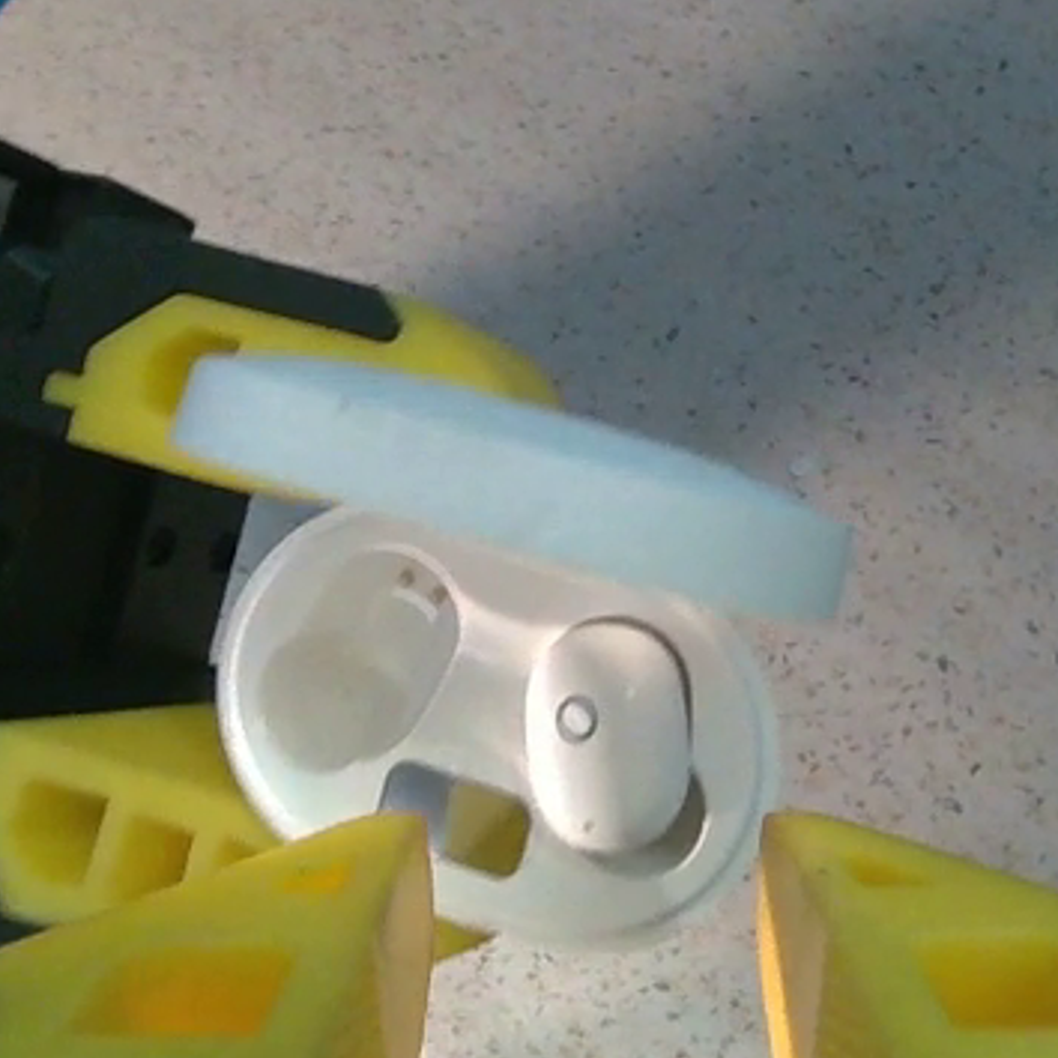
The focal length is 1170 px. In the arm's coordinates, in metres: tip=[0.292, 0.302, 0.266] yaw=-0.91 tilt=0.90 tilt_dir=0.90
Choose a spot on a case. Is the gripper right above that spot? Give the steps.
Case: pixel (479, 832)
Going straight down, the gripper lands at: (655, 884)
Offset right in the image ≈ -0.017 m
Offset up in the image ≈ 0.006 m
Image right, in the arm's axes = (cos(yaw), sin(yaw)) = (cos(-0.91), sin(-0.91)) = (0.614, -0.790)
Image up, in the arm's axes = (-sin(yaw), cos(yaw)) = (0.790, 0.614)
Move = offset right × image right + offset up × image up = -0.017 × (0.614, -0.790) + 0.006 × (0.790, 0.614) = (-0.006, 0.017) m
Target = tip + move = (0.292, 0.302) + (-0.006, 0.017) = (0.286, 0.319) m
Distance to move = √((-0.006)² + 0.017²) = 0.018 m
Lined up (within 0.02 m)? 0.018 < 0.02, so yes
